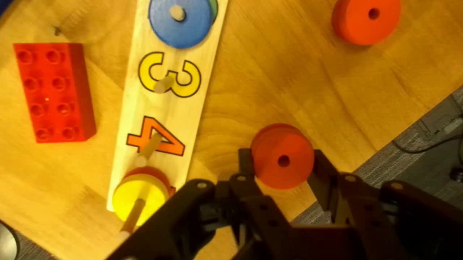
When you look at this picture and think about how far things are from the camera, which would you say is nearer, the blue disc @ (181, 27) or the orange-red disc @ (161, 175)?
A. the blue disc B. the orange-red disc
A.
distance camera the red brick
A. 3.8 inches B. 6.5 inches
B.
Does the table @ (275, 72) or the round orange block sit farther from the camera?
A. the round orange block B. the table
B.
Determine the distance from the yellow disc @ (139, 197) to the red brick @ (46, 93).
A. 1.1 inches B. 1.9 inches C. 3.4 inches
C.
